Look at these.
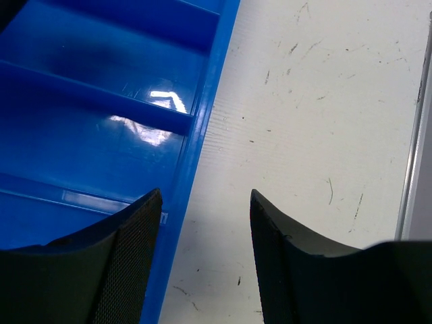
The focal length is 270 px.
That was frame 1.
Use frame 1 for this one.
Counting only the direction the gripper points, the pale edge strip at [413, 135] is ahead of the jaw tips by 14.0 cm.
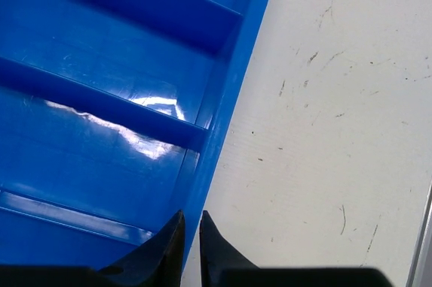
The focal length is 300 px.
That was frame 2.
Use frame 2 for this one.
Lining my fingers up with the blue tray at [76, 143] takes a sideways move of 9.3 cm to the left.
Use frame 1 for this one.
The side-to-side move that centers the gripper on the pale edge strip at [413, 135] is 23.5 cm to the right.
